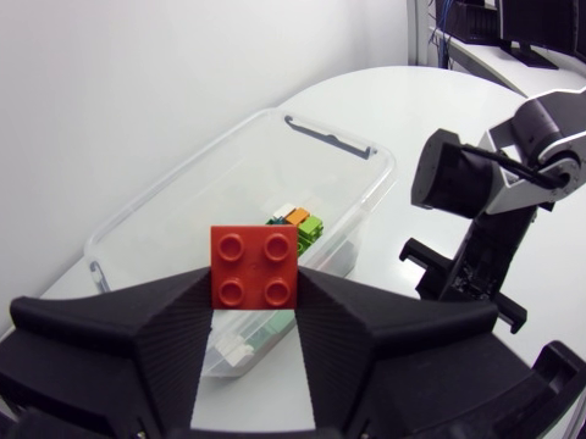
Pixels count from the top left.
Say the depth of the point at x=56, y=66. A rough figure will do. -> 10 in.
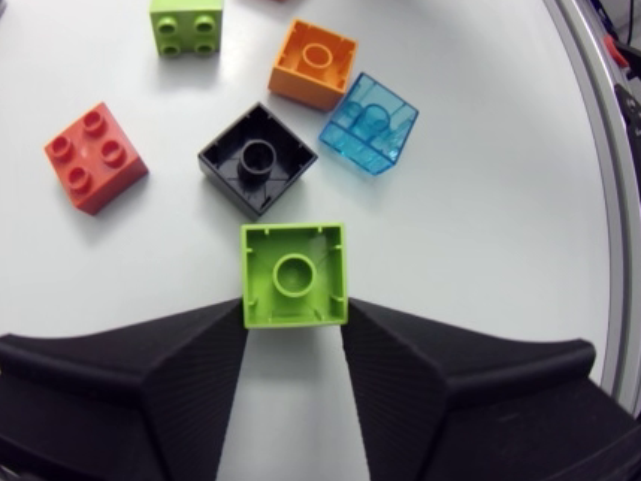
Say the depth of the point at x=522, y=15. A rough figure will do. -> 9 in.
